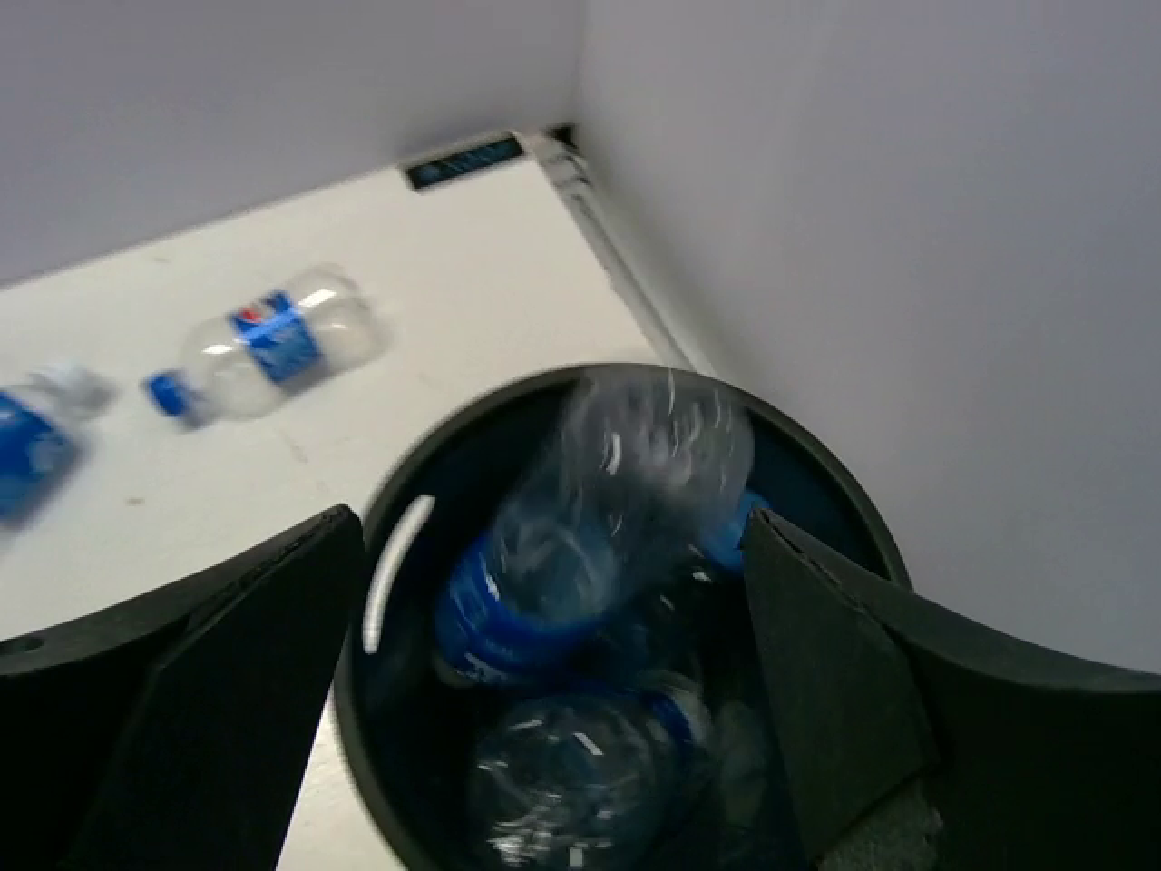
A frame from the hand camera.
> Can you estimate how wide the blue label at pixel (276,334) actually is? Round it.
~4 cm
